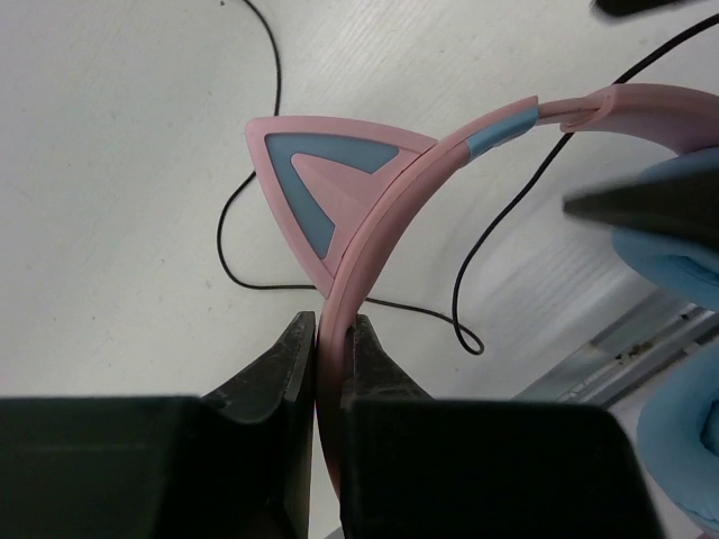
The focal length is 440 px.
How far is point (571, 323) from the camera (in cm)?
26.1
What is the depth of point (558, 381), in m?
0.270
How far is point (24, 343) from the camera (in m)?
0.411
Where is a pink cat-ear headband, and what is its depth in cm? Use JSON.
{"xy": [345, 184], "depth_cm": 12.1}
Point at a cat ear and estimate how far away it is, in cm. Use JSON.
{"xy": [326, 168], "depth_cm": 12.0}
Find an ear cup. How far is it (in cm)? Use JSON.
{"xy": [680, 266], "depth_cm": 14.6}
